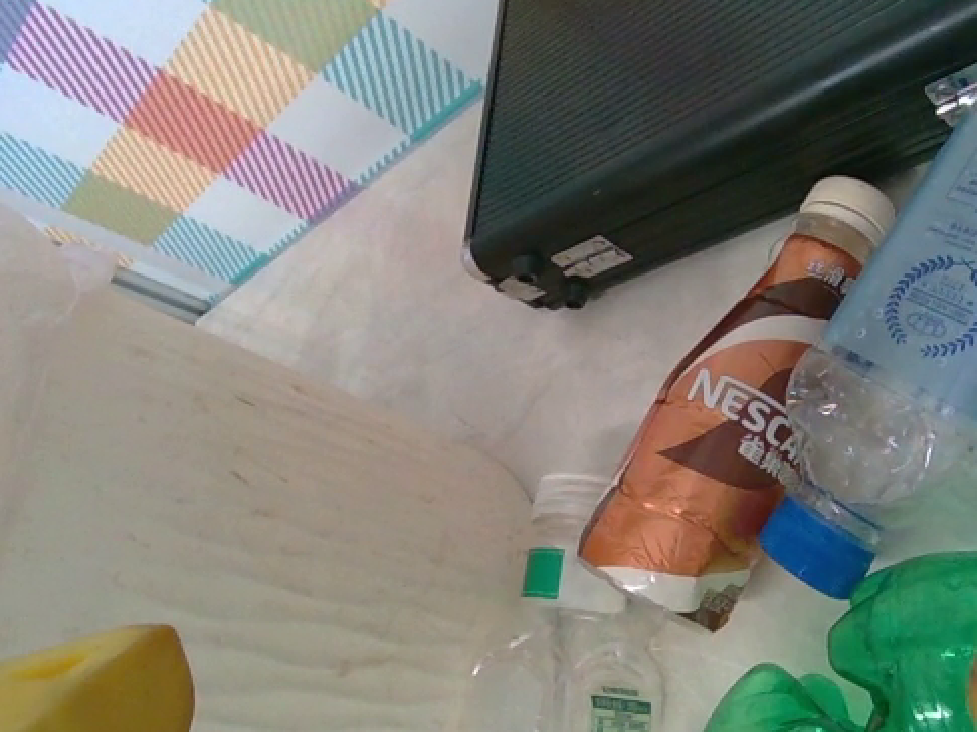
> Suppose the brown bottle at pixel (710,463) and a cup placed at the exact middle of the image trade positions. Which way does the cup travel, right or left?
Right.
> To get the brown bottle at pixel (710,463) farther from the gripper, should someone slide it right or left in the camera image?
Right.
